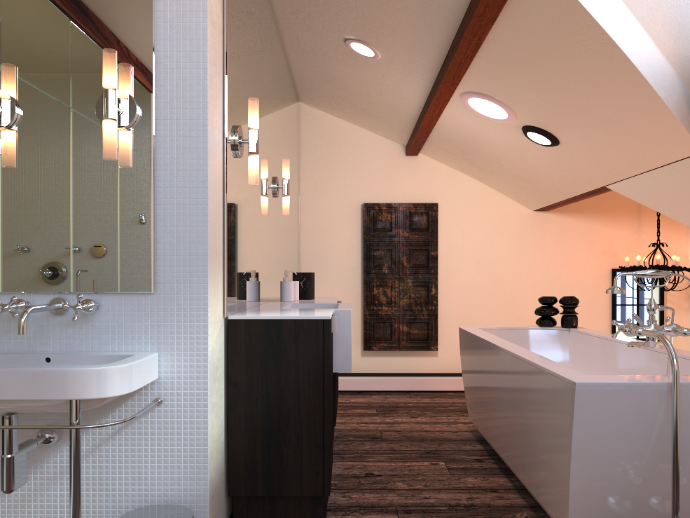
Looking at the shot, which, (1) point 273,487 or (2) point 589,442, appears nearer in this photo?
(2) point 589,442

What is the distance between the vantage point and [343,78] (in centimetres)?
436

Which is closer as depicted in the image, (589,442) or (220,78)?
(589,442)

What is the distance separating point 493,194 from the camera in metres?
5.44

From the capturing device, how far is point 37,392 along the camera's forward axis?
1619mm

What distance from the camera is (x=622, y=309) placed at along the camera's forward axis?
17.7 ft

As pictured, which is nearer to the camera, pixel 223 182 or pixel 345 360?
pixel 223 182

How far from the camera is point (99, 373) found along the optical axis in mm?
1637

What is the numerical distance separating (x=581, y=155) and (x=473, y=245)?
185 centimetres

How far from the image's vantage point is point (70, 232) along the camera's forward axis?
195 centimetres

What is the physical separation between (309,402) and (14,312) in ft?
3.26

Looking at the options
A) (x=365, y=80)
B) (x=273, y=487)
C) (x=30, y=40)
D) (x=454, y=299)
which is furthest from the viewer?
(x=454, y=299)

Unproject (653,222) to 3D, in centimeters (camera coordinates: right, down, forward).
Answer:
(269, -32, 542)

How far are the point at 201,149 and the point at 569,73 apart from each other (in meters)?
1.76

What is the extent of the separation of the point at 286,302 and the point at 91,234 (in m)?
1.45

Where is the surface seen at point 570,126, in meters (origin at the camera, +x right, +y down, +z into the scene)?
(1.21, -0.71, 3.36)

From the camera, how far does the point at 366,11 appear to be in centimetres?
316

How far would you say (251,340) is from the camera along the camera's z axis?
2202 mm

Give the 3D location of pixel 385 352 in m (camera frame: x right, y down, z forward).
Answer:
(0.36, 0.82, 5.41)

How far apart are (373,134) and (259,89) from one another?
254cm

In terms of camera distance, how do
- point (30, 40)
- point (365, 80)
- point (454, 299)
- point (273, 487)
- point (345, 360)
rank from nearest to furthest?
point (30, 40) → point (273, 487) → point (345, 360) → point (365, 80) → point (454, 299)

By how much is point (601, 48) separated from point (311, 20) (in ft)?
5.58

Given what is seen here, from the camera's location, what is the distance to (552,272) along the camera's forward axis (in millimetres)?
5411
